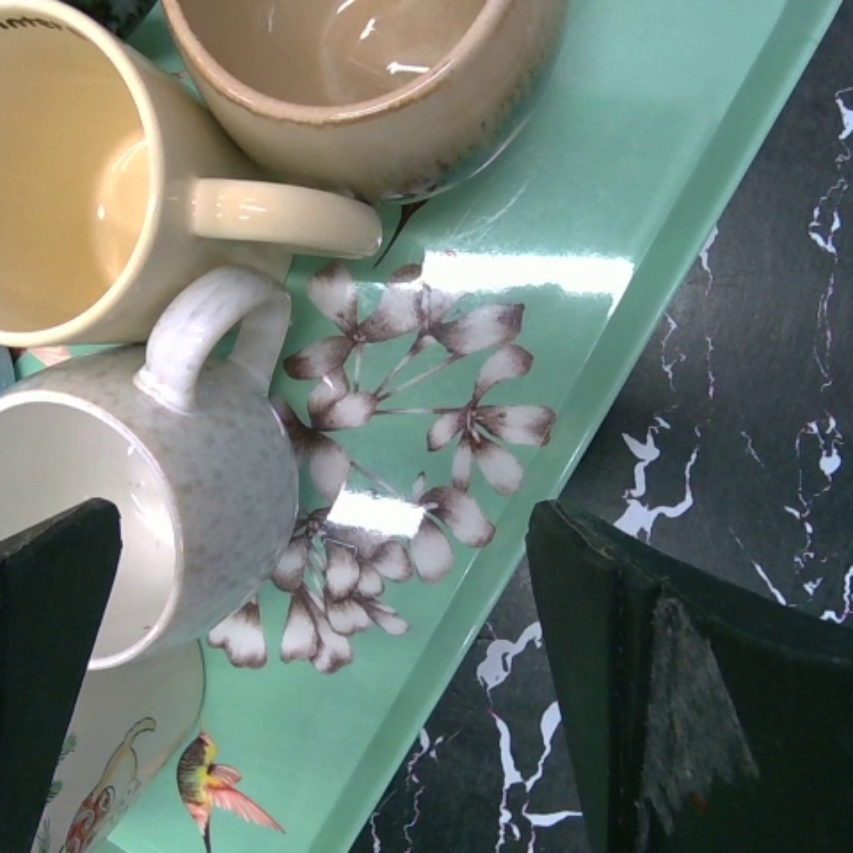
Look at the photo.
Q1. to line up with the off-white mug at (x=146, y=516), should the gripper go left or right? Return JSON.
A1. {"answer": "left"}

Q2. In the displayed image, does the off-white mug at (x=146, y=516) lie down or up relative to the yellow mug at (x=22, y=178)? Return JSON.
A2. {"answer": "down"}

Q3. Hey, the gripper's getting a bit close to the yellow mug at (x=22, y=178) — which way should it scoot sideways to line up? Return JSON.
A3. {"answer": "left"}

